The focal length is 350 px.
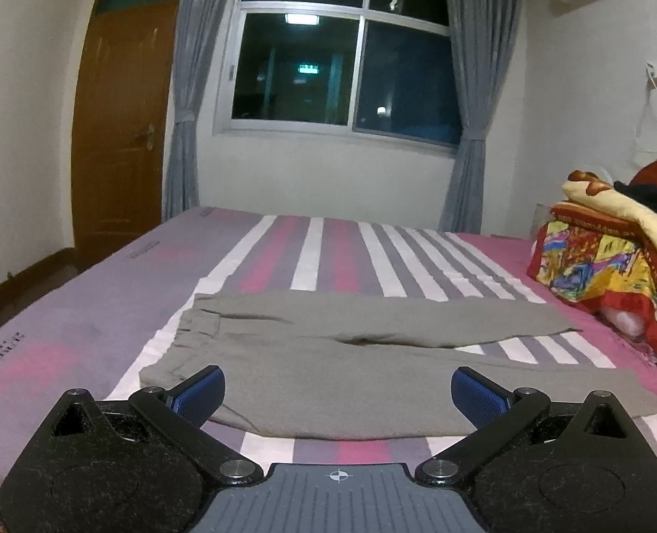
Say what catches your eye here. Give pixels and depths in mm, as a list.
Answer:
- striped bed (85, 327): 497 mm
- wooden door (118, 138): 1813 mm

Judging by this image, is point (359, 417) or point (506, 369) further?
point (506, 369)

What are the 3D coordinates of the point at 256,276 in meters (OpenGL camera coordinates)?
(-0.169, -0.022, -0.802)

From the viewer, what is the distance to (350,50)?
191.7cm

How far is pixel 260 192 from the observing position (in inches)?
81.27

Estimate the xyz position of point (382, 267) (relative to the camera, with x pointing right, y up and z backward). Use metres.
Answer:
(0.148, -0.003, -0.949)

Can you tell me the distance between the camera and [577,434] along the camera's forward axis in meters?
0.06

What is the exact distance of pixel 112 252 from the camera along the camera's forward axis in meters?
2.02

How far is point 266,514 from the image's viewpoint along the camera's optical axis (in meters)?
0.05

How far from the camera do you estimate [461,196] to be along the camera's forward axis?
209.6 cm

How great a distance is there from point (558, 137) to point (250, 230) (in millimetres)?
1831

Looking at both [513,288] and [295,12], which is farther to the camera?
[295,12]

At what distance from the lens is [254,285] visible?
2.445 ft

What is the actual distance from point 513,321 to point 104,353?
804 millimetres

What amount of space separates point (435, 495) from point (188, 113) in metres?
2.13

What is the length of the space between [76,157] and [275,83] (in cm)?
142.8

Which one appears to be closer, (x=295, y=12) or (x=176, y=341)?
(x=176, y=341)

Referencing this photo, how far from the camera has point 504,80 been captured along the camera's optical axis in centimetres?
190.3
